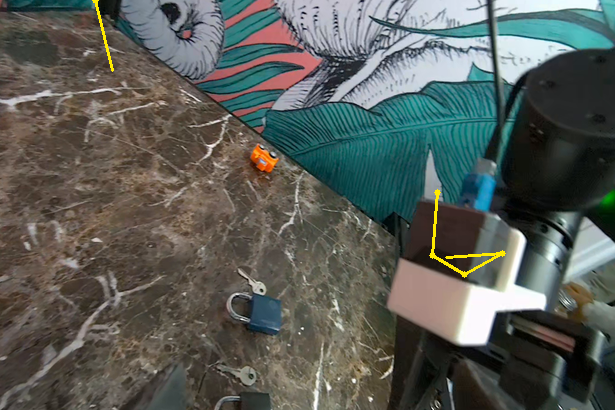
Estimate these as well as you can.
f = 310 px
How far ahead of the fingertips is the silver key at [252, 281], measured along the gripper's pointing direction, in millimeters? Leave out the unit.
232
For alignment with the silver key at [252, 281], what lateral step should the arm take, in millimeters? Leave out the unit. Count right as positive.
-73
